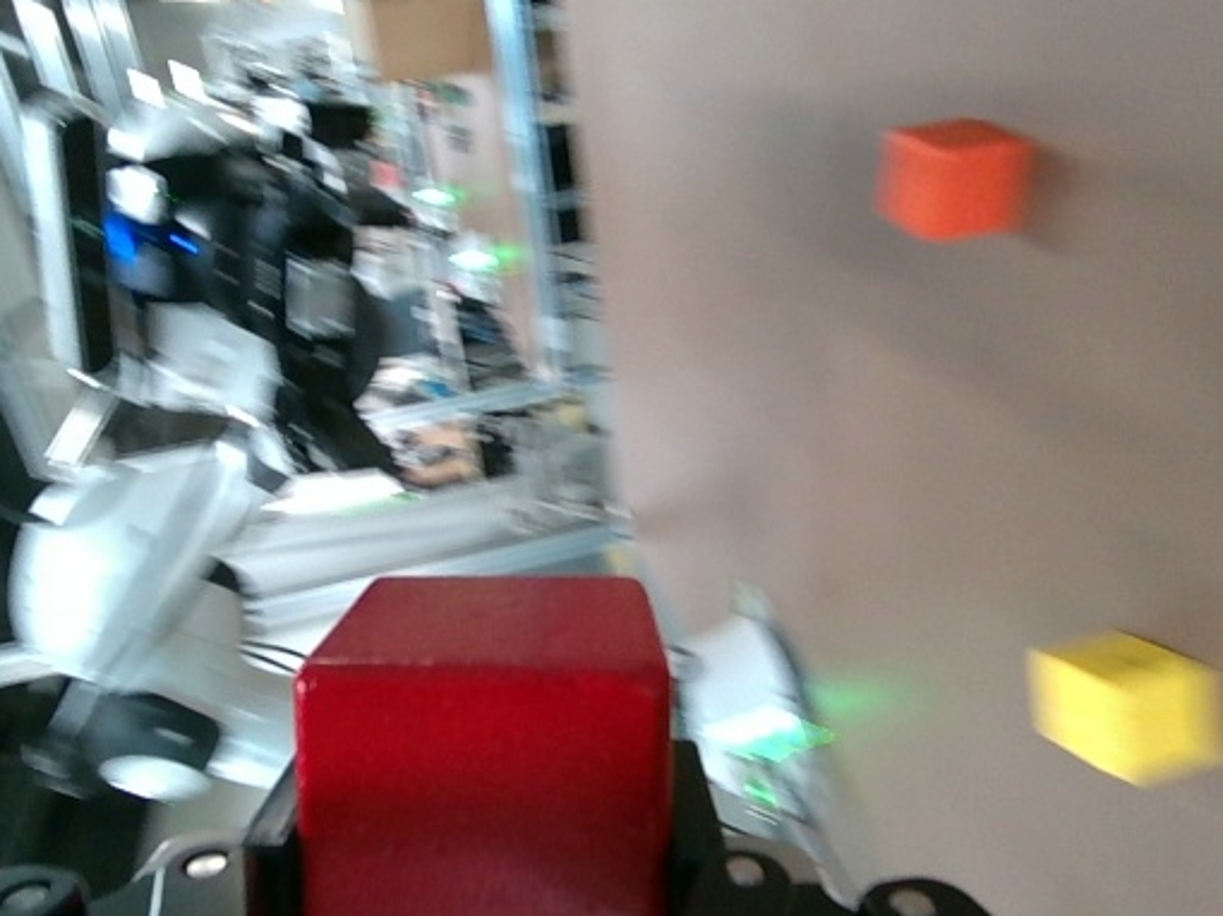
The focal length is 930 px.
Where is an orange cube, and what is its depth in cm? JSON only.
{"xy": [953, 173], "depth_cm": 47.3}
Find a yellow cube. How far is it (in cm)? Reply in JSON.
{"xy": [1123, 701], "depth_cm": 42.5}
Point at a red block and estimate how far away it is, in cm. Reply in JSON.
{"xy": [483, 718], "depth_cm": 12.3}
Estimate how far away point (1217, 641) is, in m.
0.418
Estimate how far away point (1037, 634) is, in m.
0.548
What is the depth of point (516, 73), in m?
1.922
